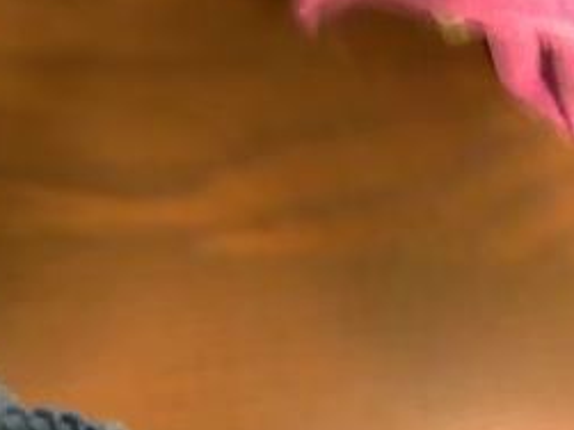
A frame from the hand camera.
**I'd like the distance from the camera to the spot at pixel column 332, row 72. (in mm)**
249 mm

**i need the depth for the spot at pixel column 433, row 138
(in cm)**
27.3 cm

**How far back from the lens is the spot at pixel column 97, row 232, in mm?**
205 mm

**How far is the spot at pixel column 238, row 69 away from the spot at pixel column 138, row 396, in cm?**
10.3 cm

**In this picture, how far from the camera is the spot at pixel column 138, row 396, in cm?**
21.1 cm

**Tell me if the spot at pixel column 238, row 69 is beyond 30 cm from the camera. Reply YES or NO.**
NO

